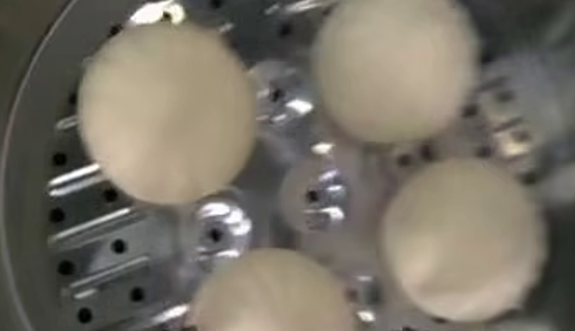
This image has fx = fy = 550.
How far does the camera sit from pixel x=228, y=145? 22.0 cm.
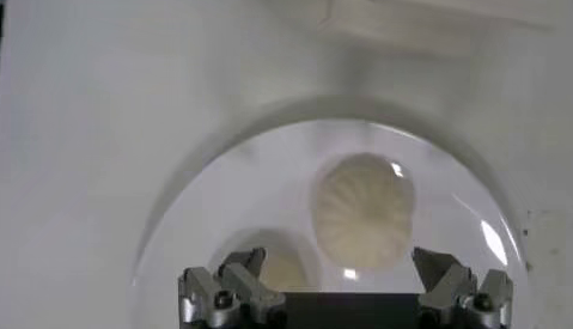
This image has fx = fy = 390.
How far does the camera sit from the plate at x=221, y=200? 30.1 cm.
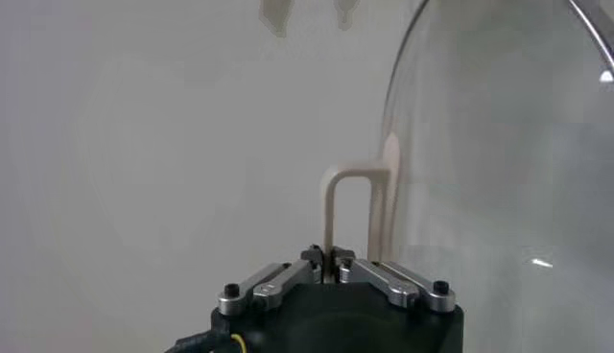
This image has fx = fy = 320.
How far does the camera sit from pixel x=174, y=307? 61.8 cm.
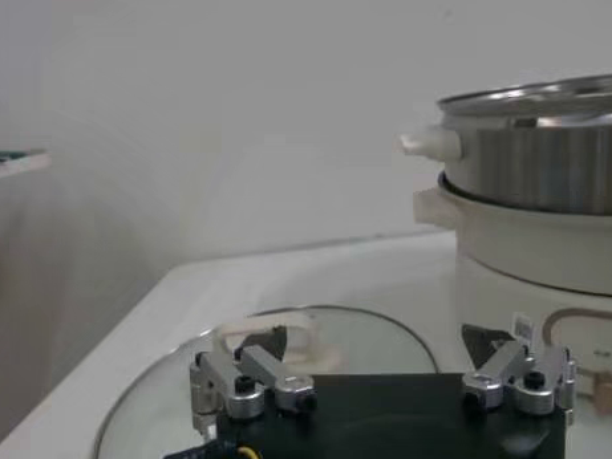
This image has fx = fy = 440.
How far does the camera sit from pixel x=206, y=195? 72.2 cm.
